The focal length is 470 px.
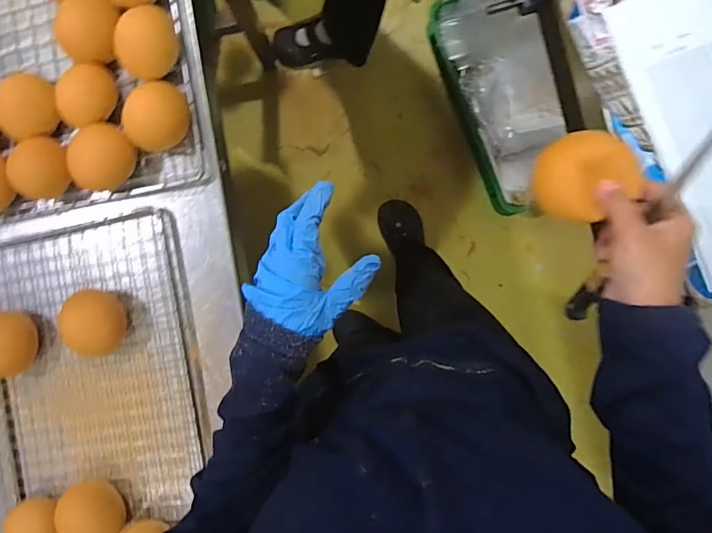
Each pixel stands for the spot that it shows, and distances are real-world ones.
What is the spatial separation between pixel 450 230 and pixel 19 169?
111.6 centimetres

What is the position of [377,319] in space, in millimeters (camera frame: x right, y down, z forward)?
(57, 151, 1353)

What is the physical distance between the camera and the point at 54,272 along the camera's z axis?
573mm

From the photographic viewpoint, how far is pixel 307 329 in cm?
38.0

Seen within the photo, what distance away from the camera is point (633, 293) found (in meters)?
0.377

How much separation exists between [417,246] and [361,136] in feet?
1.241

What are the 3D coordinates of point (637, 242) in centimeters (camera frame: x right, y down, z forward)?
(20.8, -1.8, 37.5)

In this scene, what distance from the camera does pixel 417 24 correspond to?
1394 millimetres

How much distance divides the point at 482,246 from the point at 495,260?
5.3cm

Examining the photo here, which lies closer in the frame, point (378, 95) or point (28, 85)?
point (28, 85)

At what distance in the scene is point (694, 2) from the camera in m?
0.486

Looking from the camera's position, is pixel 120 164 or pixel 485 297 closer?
pixel 120 164

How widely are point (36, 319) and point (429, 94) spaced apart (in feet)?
3.735

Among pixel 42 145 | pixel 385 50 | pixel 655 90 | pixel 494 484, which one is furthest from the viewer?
pixel 385 50

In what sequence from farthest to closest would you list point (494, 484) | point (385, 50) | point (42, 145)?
point (385, 50)
point (42, 145)
point (494, 484)

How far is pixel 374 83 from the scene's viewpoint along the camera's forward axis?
4.474ft

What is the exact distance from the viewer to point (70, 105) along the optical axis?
544 mm

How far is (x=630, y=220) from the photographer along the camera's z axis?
378mm

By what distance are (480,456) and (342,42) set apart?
3.678 ft

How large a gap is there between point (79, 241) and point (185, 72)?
0.252 m

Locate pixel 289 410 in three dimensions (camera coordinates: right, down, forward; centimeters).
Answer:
(-5.5, 11.7, 38.2)

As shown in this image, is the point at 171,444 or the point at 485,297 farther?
the point at 485,297

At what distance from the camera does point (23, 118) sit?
54.3 centimetres
